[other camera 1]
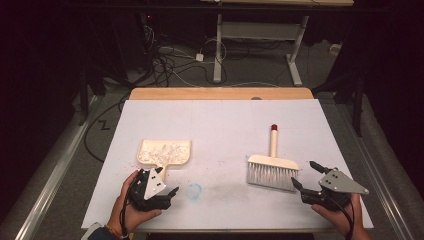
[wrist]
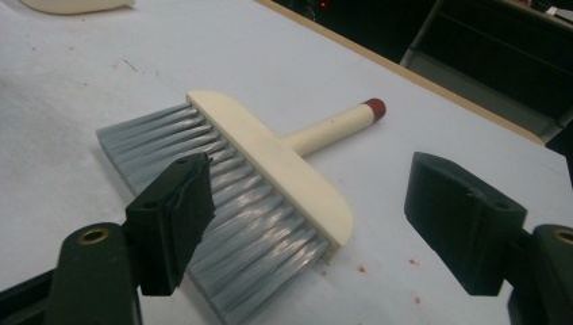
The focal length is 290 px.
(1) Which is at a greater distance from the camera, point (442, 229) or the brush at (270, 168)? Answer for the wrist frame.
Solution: the brush at (270, 168)
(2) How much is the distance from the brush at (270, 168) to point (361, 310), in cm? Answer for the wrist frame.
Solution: 9.6 centimeters
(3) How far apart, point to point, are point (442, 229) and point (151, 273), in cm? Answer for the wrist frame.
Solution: 7.6 centimeters
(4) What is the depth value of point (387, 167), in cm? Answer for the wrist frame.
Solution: 26.0 centimeters
